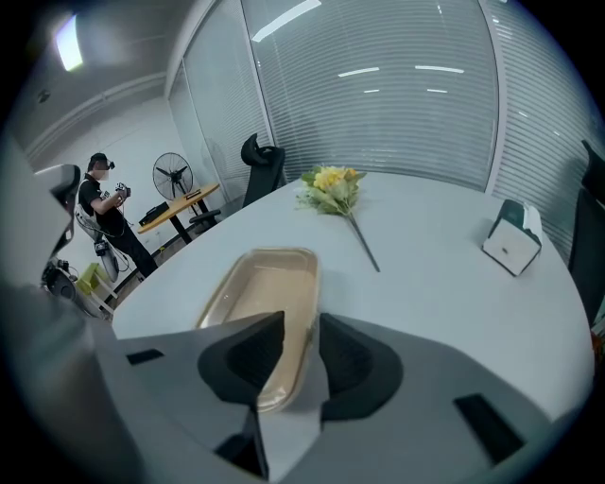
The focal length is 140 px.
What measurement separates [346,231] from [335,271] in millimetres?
100

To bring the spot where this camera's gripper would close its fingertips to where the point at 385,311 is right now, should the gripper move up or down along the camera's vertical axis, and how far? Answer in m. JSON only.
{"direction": "down", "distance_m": 0.024}

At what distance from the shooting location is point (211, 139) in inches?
45.00

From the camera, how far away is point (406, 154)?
1.460 feet

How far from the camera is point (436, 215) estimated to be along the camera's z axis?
25.1 centimetres

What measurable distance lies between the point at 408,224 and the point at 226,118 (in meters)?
1.43

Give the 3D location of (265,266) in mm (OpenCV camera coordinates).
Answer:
(-53, 31, 186)

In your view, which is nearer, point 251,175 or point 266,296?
point 266,296

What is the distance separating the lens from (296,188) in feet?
1.76

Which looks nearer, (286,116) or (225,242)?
(225,242)

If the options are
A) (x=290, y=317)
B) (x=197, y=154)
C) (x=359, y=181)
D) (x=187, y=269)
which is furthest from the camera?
(x=197, y=154)

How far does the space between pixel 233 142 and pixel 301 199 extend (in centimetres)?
110.6

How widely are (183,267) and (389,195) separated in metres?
0.56

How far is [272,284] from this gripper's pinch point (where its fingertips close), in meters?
0.07

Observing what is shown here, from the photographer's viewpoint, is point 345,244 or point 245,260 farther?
point 345,244

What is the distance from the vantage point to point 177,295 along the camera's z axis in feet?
0.68

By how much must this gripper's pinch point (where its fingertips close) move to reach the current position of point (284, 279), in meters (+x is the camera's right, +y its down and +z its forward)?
(-0.019, -0.008, 0.066)

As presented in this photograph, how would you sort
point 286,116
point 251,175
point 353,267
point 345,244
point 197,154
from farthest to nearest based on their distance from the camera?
1. point 197,154
2. point 251,175
3. point 286,116
4. point 345,244
5. point 353,267

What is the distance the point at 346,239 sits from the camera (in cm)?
24.6

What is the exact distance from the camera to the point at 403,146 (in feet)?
1.43

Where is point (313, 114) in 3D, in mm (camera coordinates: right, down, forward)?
(42, -625, 557)

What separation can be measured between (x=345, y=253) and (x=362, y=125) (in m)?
0.60

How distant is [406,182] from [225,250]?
59.5cm

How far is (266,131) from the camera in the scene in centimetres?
76.1

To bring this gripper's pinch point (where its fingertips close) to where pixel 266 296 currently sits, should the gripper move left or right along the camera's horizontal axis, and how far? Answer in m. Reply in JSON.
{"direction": "left", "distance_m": 0.039}

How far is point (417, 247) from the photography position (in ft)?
0.65

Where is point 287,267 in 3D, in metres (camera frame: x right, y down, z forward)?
(-0.022, 0.032, 0.180)
